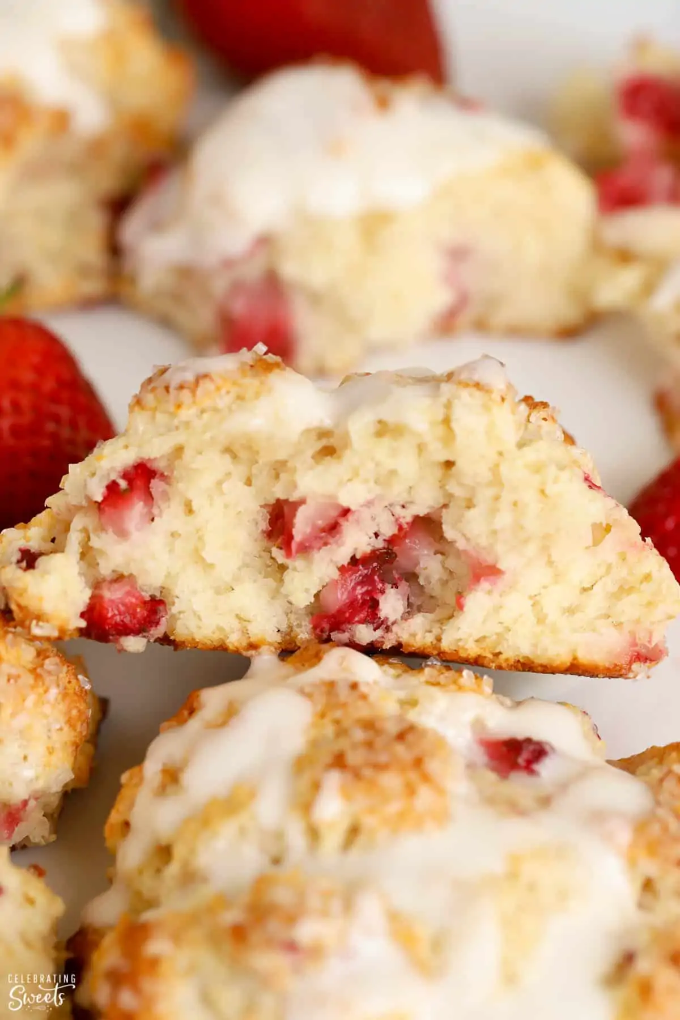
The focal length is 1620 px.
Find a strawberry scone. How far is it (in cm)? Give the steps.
Pixel: (360, 222)
Opposite edges: (119, 234), (593, 214)
Size in the image = sqrt((593 - 119)**2 + (234 - 214)**2) = 474 px
Real size ~ 7.8 cm
Depth = focal length * real size / size in the image = 1620 * 7.8 / 474 = 26.7 cm
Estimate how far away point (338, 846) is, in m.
0.189
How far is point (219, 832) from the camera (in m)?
0.190
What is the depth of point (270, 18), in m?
0.293
